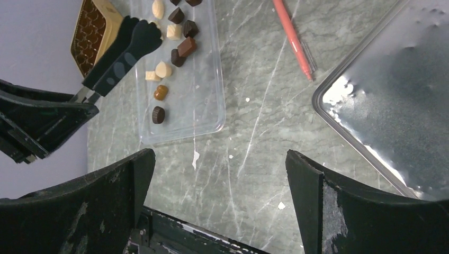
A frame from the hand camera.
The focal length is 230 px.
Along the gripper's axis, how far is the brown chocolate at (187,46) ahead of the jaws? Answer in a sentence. The approach-axis offset between the TCP and the brown chocolate at (187,46) is 28.5 cm.
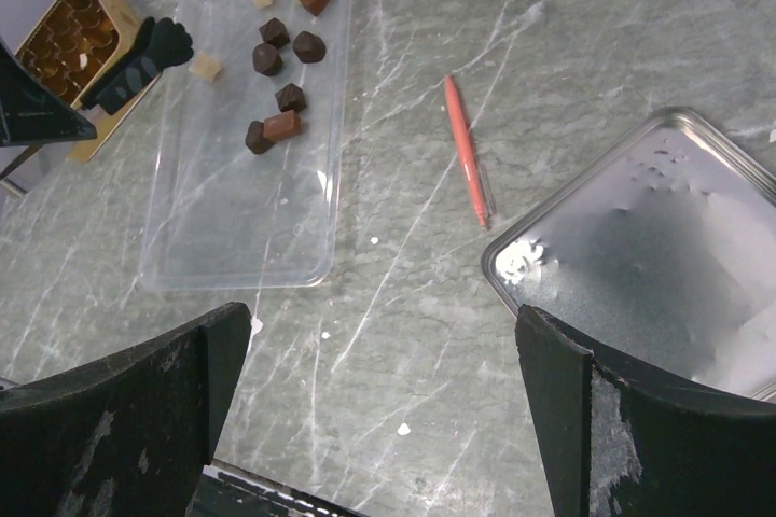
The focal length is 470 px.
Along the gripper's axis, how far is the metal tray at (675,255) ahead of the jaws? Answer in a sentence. The approach-axis offset between the TCP and the metal tray at (675,255) is 12.3 cm.
